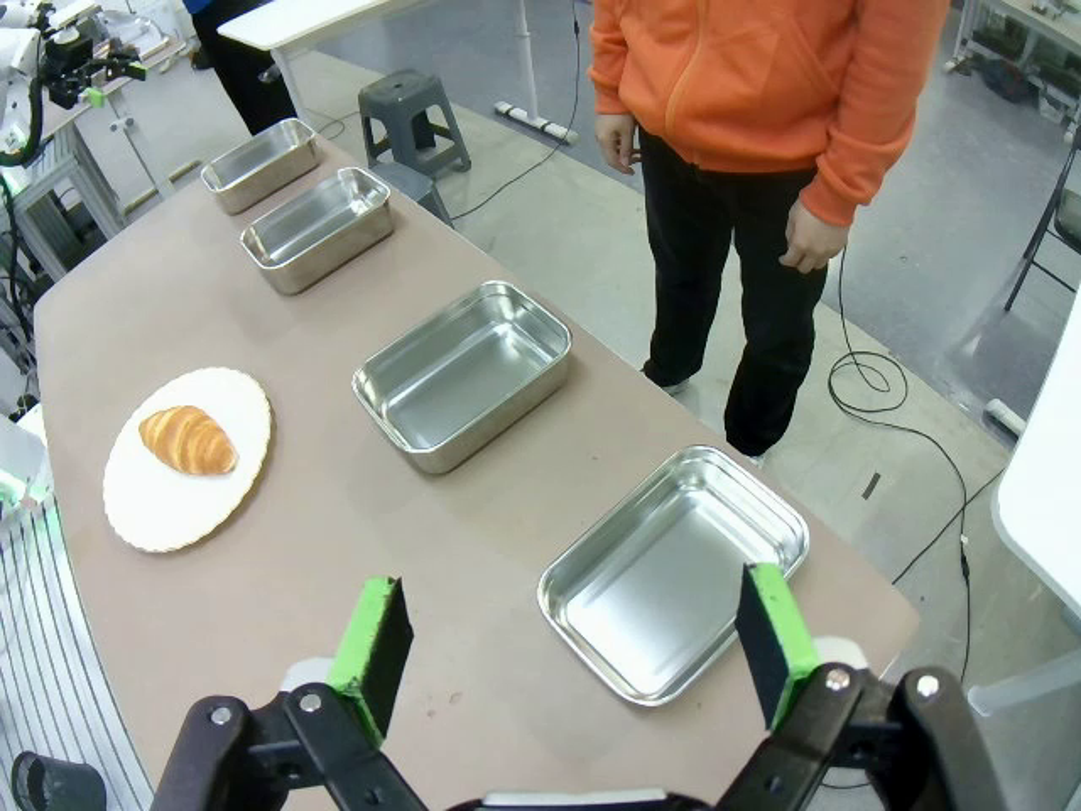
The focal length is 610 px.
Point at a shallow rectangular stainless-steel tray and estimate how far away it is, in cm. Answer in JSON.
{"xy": [644, 595], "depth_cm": 45.3}
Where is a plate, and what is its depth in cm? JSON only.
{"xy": [162, 507], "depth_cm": 53.3}
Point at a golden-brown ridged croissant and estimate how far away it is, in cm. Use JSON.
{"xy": [181, 435], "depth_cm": 54.6}
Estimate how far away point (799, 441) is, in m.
1.468
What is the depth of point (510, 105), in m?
2.481
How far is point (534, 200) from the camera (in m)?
2.103
